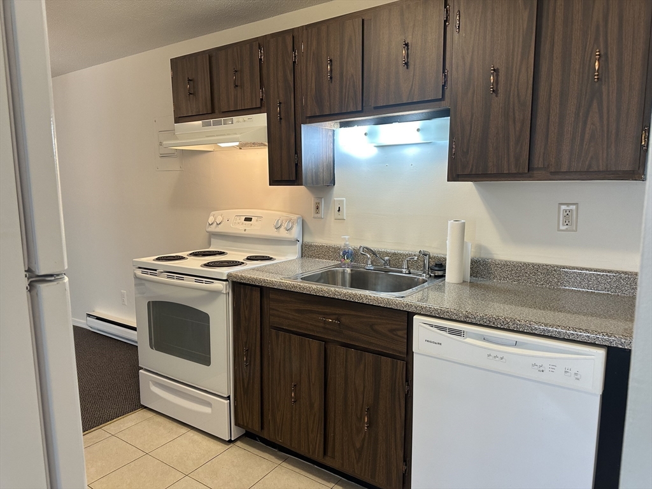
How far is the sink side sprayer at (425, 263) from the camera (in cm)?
212.1
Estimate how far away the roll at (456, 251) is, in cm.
204.1
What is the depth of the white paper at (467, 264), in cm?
203.9
